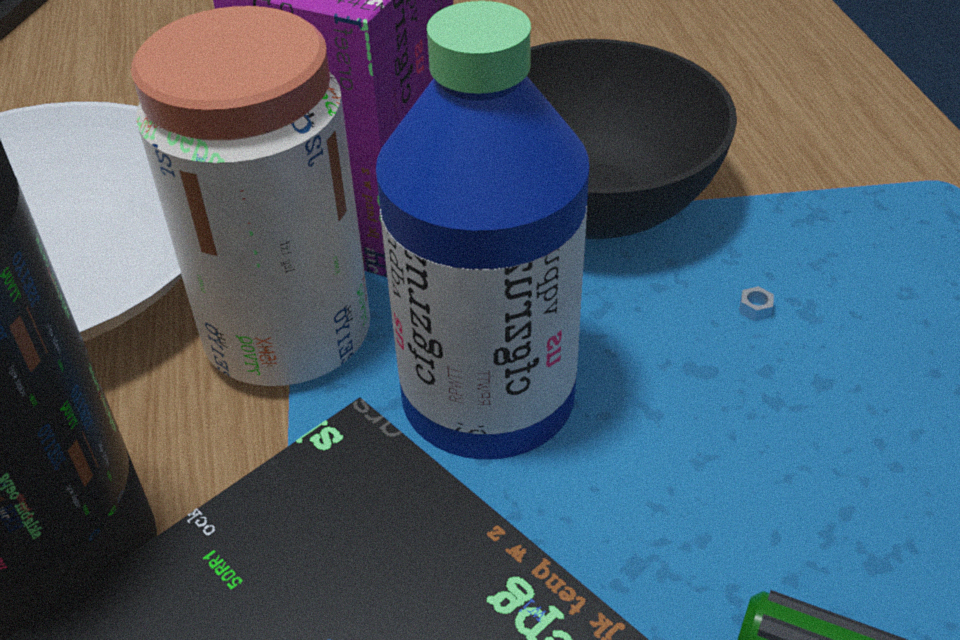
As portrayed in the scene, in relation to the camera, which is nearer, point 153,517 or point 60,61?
point 153,517

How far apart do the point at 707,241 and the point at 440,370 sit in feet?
0.56

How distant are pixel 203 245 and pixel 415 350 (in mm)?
82

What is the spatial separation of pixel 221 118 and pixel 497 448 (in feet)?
0.50

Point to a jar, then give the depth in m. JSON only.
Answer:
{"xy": [256, 190], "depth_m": 0.347}

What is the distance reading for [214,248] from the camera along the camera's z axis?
365mm

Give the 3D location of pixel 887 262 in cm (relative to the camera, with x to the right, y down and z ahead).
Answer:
(18.0, -2.5, 46.5)

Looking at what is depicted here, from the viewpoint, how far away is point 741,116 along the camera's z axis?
55.3cm

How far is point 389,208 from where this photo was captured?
1.080 ft

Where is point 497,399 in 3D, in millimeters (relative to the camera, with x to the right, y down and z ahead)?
(6, 28, 368)

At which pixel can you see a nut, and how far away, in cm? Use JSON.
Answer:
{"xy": [758, 298], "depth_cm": 44.6}

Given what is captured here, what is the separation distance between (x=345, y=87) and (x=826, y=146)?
26.1 centimetres

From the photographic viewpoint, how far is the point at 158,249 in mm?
478

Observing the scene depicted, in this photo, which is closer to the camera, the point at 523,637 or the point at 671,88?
the point at 523,637

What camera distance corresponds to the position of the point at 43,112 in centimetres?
50.8

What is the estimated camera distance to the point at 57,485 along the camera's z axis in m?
0.30

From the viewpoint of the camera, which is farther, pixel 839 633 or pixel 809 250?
pixel 809 250

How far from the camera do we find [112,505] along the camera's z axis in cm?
33.1

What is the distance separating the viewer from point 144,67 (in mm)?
342
